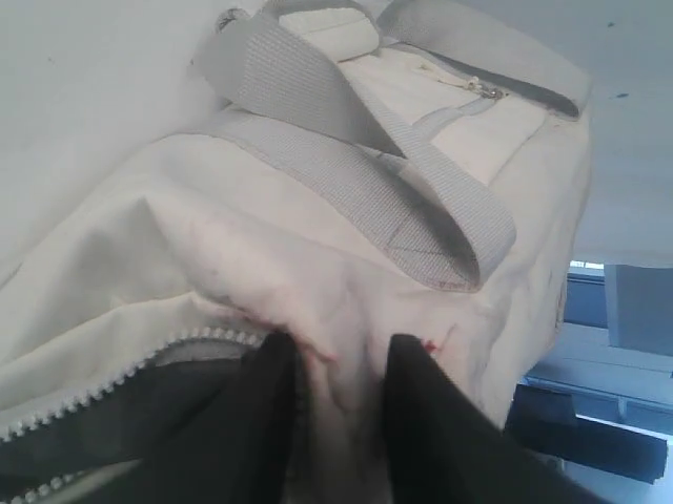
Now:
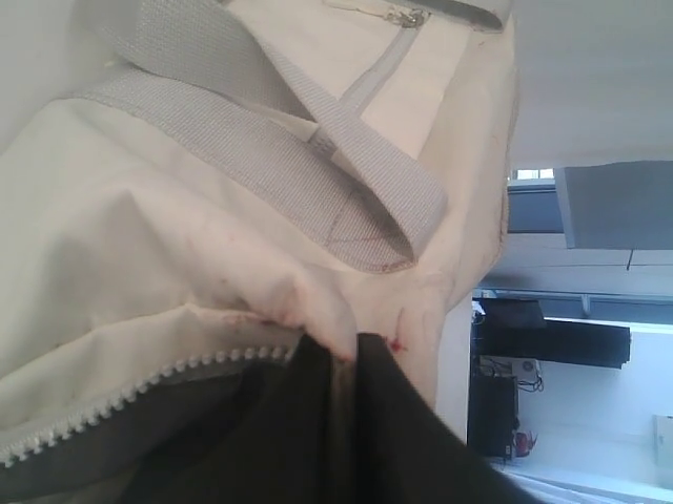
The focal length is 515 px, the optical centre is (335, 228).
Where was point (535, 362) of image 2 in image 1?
[561, 462]
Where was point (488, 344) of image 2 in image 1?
[514, 433]
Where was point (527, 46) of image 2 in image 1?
[598, 145]
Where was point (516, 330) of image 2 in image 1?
[545, 423]
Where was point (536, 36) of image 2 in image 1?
[609, 137]
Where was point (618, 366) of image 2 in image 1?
[650, 481]
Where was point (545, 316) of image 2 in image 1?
[577, 413]
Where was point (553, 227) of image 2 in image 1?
[598, 321]
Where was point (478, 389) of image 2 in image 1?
hidden
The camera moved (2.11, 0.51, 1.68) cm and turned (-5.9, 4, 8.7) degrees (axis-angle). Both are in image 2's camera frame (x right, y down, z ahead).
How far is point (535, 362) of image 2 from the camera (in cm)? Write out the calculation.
Same point in image 1: (561, 462)
Lens distortion: small
Without the rotation = (561, 462) rotated by (5.9, -4, -8.7) degrees = (539, 364)
Parallax in x = 539 - 535 = 4 px, too small to triangulate
Estimated depth ≈ 361.2 cm
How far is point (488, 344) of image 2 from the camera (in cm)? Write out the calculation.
Same point in image 1: (514, 433)
Lens distortion: small
Without the rotation = (514, 433) rotated by (5.9, -4, -8.7) degrees = (493, 345)
Parallax in x = 493 - 488 = 5 px, too small to triangulate
Estimated depth ≈ 366.9 cm
